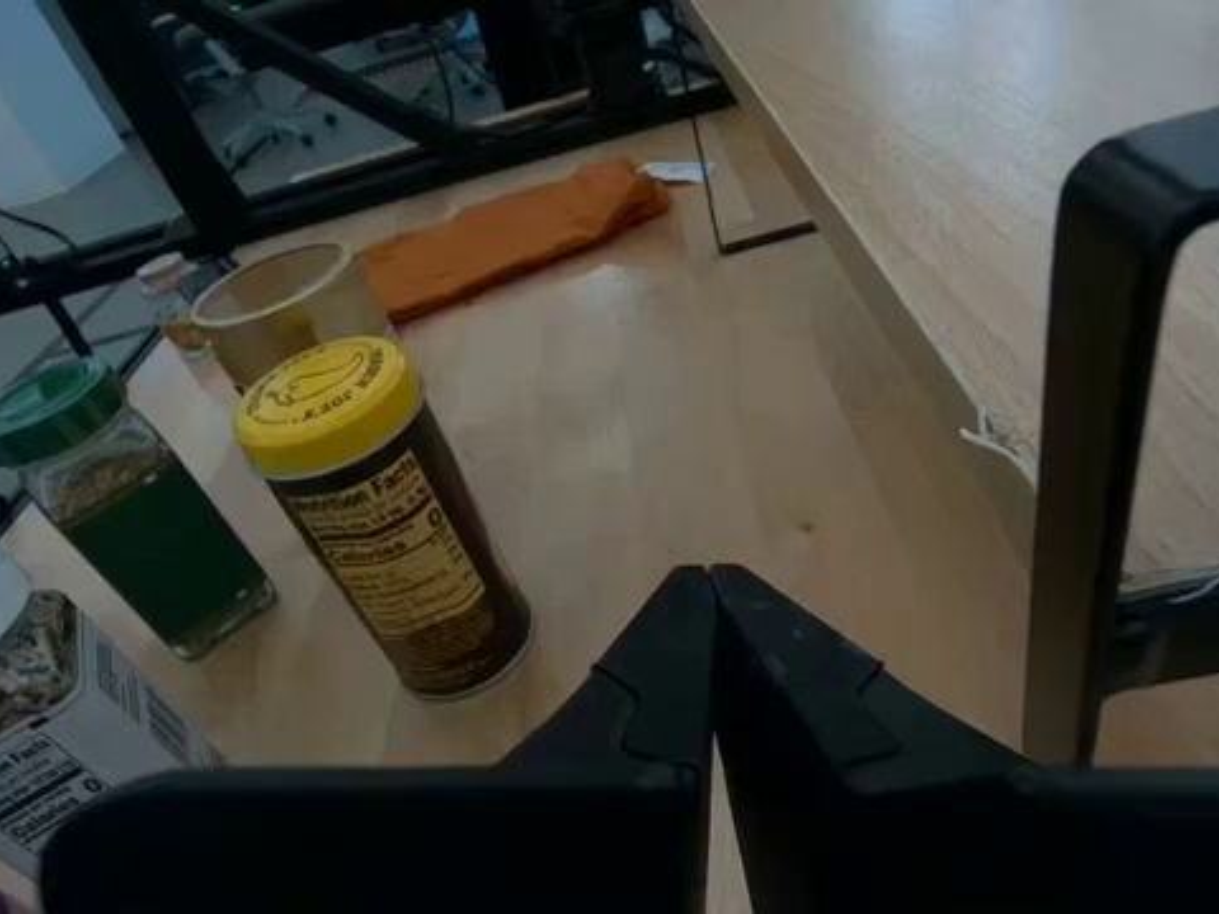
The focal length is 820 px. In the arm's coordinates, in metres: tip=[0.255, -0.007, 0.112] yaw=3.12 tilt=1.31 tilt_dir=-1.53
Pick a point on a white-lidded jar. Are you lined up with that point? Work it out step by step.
White-lidded jar: pixel (13, 714)
Spot straight below the gripper: below the picture
Gap right in the picture: about -0.172 m
Gap up in the picture: about 0.041 m
Picture right, in the arm's axes = (cos(yaw), sin(yaw)) = (cos(3.12), sin(3.12)) = (-1.000, 0.022)
Picture up, in the arm's axes = (-sin(yaw), cos(yaw)) = (-0.022, -1.000)
Move = gap right * picture right + gap up * picture up = -0.172 * (-1.000, 0.022) + 0.041 * (-0.022, -1.000) = (0.171, -0.045) m
New position = tip + move = (0.255, -0.007) + (0.171, -0.045) = (0.426, -0.052) m
Length of the move = sqrt(0.171^2 + (-0.045)^2) = 0.177 m
Lined up (within 0.02 m)? 0.177 >= 0.02, so no
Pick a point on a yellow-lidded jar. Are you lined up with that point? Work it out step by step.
Yellow-lidded jar: pixel (341, 443)
Spot straight below the gripper: below the picture
Gap right in the picture: about -0.092 m
Gap up in the picture: about 0.092 m
Picture right, in the arm's axes = (cos(yaw), sin(yaw)) = (cos(3.12), sin(3.12)) = (-1.000, 0.022)
Picture up, in the arm's axes = (-sin(yaw), cos(yaw)) = (-0.022, -1.000)
Move = gap right * picture right + gap up * picture up = -0.092 * (-1.000, 0.022) + 0.092 * (-0.022, -1.000) = (0.090, -0.094) m
New position = tip + move = (0.255, -0.007) + (0.090, -0.094) = (0.345, -0.101) m
Length of the move = sqrt(0.090^2 + (-0.094)^2) = 0.130 m
Lined up (within 0.02 m)? 0.130 >= 0.02, so no
